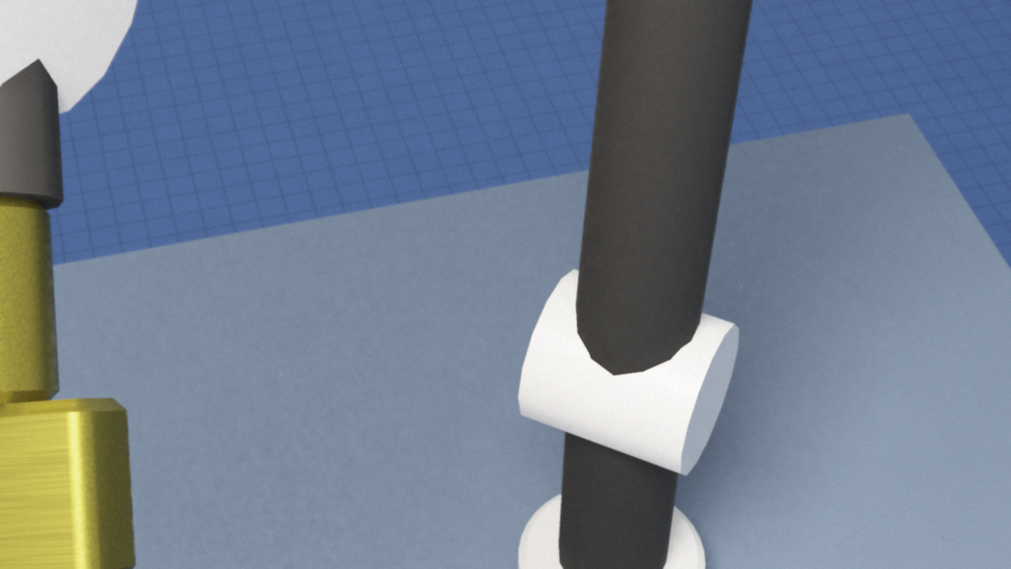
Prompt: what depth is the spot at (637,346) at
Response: 834 millimeters

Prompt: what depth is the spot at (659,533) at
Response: 941 millimeters

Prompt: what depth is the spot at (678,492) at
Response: 1058 millimeters

